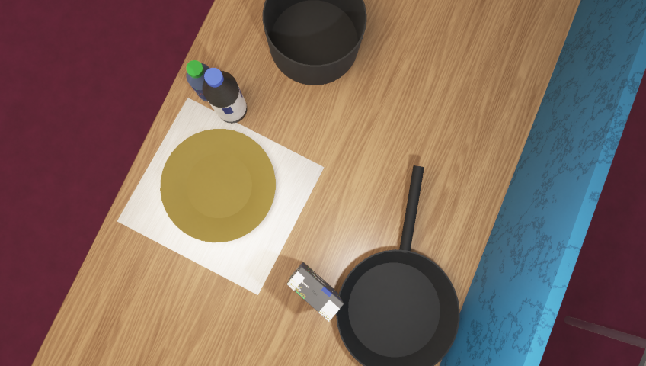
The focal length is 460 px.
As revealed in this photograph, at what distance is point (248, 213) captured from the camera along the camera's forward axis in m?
0.939

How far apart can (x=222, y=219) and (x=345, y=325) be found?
1.061 feet

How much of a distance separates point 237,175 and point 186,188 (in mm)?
107

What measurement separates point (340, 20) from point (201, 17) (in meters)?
1.026

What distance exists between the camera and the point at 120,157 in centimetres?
175.5

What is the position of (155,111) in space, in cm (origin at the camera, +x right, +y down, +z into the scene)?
(-64.7, -27.4, 178.1)

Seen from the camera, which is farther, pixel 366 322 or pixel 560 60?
pixel 560 60

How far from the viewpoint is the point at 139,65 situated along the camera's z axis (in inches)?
70.92

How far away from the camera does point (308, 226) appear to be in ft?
3.116

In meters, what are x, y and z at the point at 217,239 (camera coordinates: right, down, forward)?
(-0.211, 0.112, 0.925)

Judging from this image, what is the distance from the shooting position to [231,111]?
0.893m

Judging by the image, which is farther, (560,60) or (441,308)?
(560,60)

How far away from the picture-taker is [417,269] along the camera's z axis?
37.05 inches

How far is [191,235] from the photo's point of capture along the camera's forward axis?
92.4cm

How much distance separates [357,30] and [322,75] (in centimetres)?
14.4

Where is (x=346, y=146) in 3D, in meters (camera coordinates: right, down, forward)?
(0.049, -0.078, 0.973)

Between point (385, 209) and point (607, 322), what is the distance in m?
1.305

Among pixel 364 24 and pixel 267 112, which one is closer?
pixel 364 24

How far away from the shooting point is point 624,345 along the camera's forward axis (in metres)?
1.726

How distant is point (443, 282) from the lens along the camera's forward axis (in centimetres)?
91.3

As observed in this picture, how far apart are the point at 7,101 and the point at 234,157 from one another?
1.332 m
